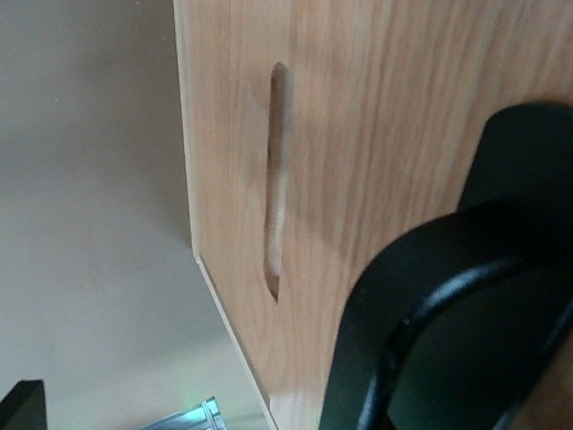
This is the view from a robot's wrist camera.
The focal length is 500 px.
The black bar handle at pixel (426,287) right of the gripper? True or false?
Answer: True.
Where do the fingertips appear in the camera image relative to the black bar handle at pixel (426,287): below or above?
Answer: Below.
